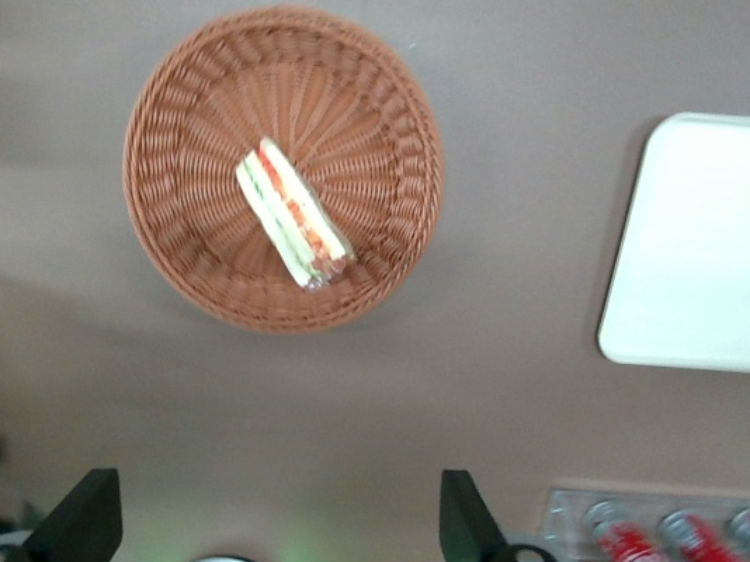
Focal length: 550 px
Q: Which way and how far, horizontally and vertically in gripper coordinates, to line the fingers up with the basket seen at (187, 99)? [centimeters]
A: 11.3 cm to the left, 18.2 cm up
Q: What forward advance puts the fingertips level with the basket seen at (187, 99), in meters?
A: 0.375 m
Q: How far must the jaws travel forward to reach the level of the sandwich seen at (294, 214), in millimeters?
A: 324 mm
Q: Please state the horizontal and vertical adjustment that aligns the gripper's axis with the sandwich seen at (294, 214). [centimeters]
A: 1.3 cm to the left, 7.7 cm up
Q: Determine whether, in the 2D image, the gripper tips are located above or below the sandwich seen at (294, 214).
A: Below
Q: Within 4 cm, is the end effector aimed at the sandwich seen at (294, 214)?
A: No
